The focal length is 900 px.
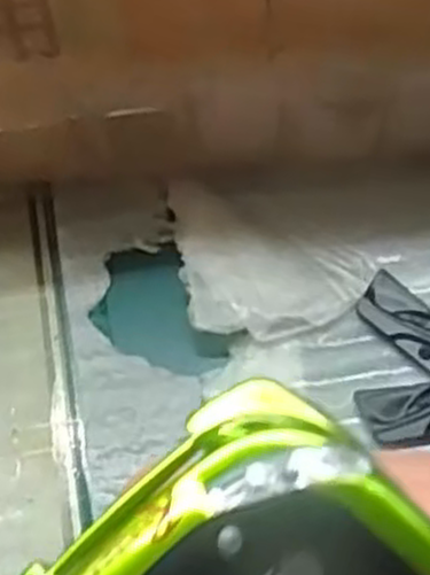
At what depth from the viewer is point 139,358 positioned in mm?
265

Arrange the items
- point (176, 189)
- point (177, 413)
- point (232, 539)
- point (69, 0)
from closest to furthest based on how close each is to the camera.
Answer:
1. point (232, 539)
2. point (69, 0)
3. point (177, 413)
4. point (176, 189)

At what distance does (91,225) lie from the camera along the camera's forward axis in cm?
28.6

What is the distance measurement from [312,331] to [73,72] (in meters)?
0.097

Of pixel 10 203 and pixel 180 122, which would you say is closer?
pixel 180 122

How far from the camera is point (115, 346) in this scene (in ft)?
0.877

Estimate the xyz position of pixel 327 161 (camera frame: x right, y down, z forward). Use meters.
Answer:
(0.034, -0.038, 0.281)

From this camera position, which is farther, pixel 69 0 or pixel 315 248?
pixel 315 248

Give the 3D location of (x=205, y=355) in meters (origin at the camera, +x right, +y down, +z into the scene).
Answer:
(-0.003, 0.020, 0.265)

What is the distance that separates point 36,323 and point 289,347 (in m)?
0.076

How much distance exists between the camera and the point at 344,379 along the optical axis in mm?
258

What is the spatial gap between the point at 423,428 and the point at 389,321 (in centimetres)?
3.4

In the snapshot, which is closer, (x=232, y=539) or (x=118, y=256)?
(x=232, y=539)

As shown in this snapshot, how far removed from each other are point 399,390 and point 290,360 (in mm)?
32

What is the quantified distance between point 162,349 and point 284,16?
0.323ft

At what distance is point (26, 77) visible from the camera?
0.764 feet

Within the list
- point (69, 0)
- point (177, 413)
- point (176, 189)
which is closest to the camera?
point (69, 0)

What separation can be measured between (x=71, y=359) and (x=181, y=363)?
3.3cm

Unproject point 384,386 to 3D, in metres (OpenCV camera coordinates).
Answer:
(0.048, 0.028, 0.255)

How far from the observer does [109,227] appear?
28.5 cm

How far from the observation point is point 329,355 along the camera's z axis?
26.3 cm

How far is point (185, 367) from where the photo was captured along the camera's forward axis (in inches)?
10.35

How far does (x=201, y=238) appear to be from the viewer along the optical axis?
273 mm
